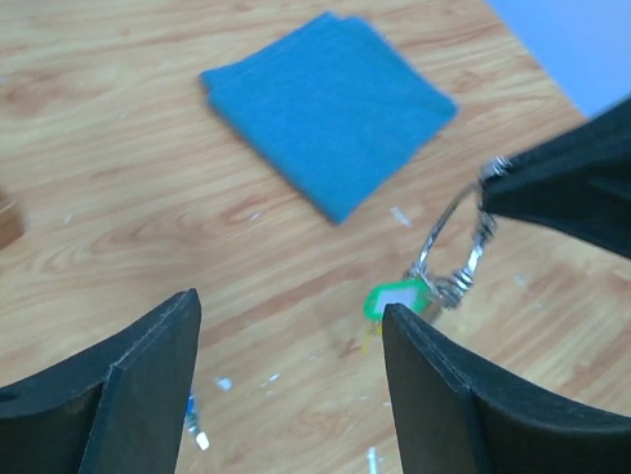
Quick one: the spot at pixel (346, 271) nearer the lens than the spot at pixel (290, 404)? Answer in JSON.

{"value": false}

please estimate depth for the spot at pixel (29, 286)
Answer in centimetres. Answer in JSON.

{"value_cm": 38.2}

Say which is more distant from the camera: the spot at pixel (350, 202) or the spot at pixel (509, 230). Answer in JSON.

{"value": "spot at pixel (509, 230)"}

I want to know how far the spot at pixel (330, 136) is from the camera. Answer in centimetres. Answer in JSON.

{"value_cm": 53.4}

